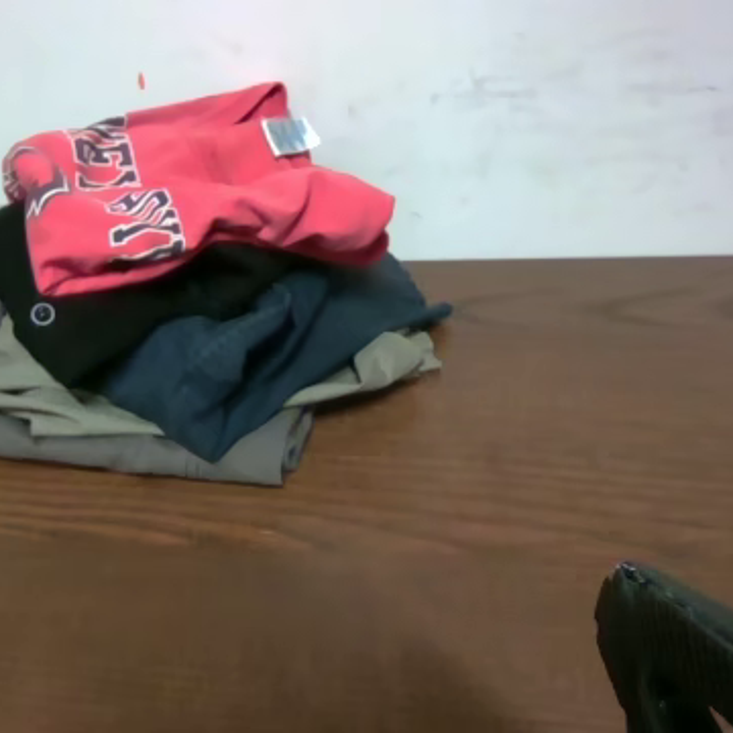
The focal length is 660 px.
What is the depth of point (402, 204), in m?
0.576
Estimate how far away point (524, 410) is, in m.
0.404
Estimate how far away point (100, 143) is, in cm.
42.0
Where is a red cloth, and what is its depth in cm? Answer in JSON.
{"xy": [153, 184], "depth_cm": 40.3}
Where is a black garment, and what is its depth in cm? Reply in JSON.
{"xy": [82, 328], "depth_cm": 35.5}
